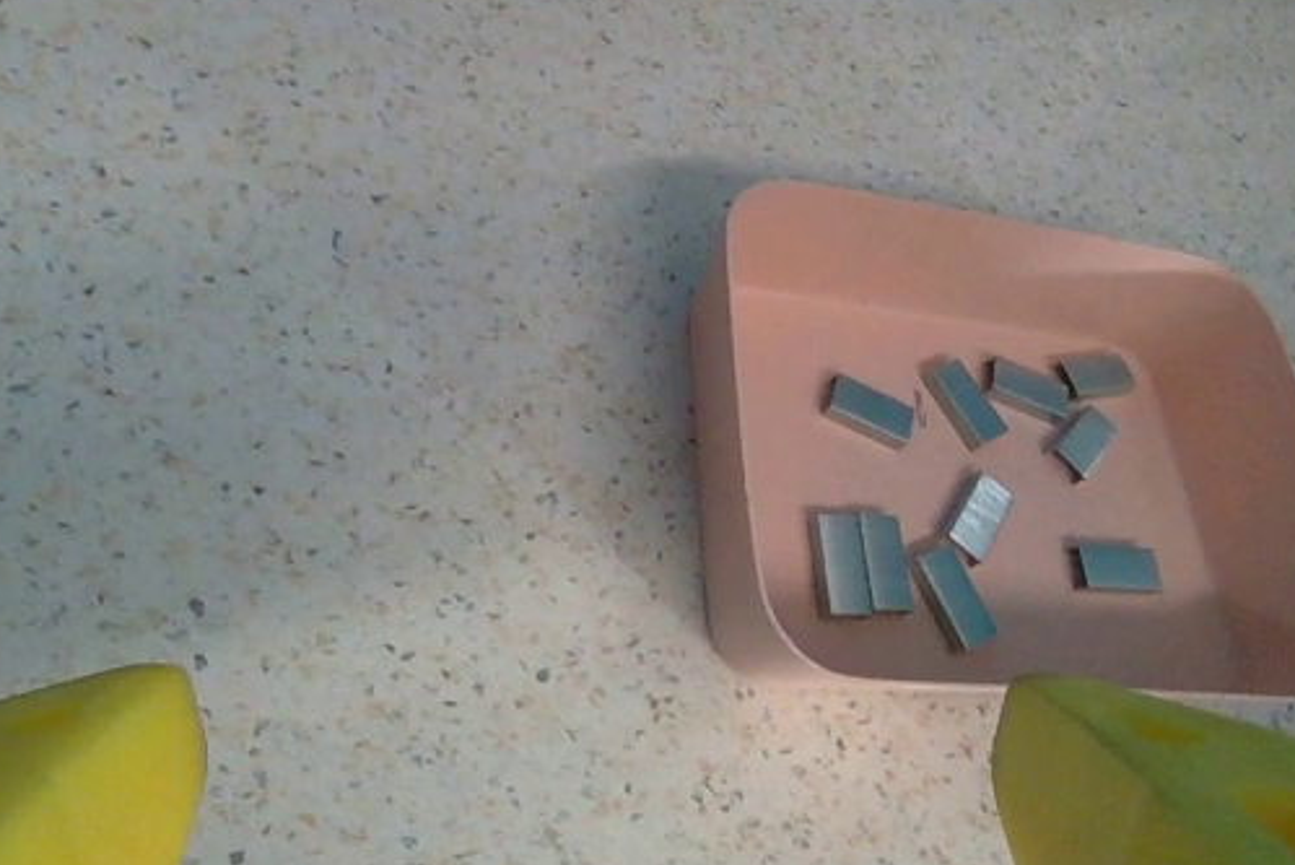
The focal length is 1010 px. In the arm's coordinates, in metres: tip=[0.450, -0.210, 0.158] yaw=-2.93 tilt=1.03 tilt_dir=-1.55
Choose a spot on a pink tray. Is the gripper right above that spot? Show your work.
Pink tray: at (831, 279)
Going straight down, the gripper lands at: (387, 845)
Error right in the image ~ 0.113 m
Error up in the image ~ 0.156 m
Image right, in the arm's axes = (cos(yaw), sin(yaw)) = (cos(-2.93), sin(-2.93)) = (-0.978, -0.210)
Image up, in the arm's axes = (-sin(yaw), cos(yaw)) = (0.210, -0.978)
Move = error right * image right + error up * image up = 0.113 * (-0.978, -0.210) + 0.156 * (0.210, -0.978) = (-0.078, -0.176) m
New position = tip + move = (0.450, -0.210) + (-0.078, -0.176) = (0.372, -0.386) m
Length of the move = sqrt((-0.078)**2 + (-0.176)**2) = 0.193 m
Lined up (within 0.02 m)? 0.193 >= 0.02, so no
